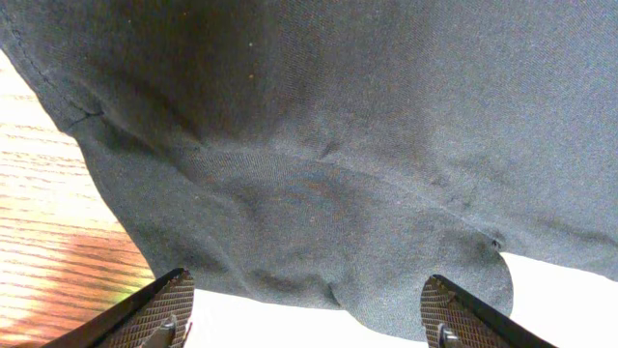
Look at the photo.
(1) How far left or right, up or down, and forward or back must the fingertips move to reach the black fabric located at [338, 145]? Use cm.
Solution: 1.2 centimetres right, 2.8 centimetres up, 4.5 centimetres forward.
